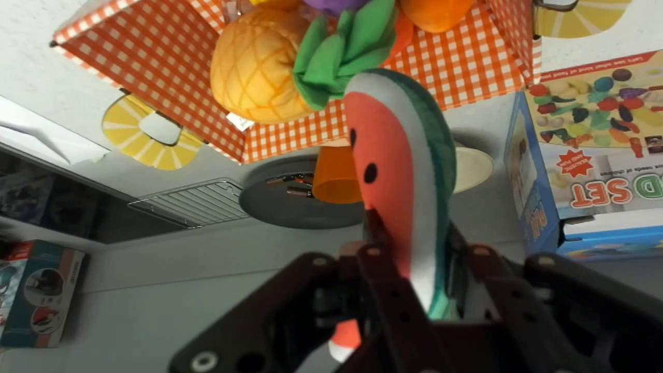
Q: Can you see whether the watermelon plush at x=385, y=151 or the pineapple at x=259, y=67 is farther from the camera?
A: the pineapple
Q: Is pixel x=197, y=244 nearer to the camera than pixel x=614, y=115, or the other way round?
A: pixel x=614, y=115
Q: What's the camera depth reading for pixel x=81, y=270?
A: approx. 1.009 metres
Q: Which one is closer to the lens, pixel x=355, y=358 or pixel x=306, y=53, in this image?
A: pixel x=355, y=358
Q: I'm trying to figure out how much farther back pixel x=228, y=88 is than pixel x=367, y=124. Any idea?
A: approx. 0.104 metres
